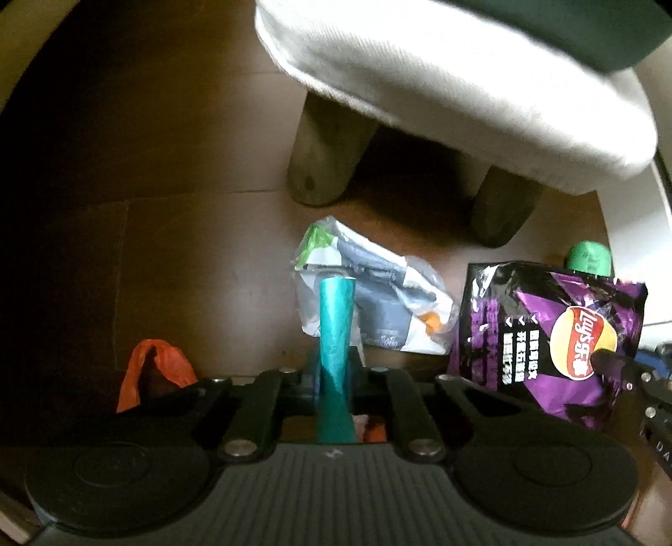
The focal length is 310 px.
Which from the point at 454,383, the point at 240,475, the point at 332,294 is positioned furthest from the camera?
the point at 332,294

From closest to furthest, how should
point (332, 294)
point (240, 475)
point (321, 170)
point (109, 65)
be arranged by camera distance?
point (240, 475)
point (332, 294)
point (321, 170)
point (109, 65)

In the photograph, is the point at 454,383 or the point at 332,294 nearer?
the point at 454,383

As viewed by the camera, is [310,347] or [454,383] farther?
[310,347]

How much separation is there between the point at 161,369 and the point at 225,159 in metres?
0.179

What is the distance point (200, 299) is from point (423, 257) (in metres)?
0.178

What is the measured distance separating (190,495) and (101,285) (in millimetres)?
247

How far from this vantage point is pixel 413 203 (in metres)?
0.253

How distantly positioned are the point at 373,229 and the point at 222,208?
0.396 ft

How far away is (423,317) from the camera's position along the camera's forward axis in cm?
20.1

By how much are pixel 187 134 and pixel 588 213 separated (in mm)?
438

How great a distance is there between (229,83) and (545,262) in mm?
355

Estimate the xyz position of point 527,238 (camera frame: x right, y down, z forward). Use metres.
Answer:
(0.188, -0.038, 0.260)

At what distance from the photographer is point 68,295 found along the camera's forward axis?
0.211 metres

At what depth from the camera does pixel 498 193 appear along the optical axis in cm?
20.8

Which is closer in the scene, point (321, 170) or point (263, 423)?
point (263, 423)

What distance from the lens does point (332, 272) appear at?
201 millimetres

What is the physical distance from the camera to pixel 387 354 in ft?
0.762

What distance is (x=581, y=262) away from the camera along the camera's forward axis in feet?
0.732

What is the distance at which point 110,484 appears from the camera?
0.128ft

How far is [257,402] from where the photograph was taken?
0.080m

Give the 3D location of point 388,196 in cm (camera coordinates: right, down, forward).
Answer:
(4.6, -6.8, 25.2)

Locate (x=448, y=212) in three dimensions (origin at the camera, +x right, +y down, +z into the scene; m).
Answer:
(0.100, -0.057, 0.255)
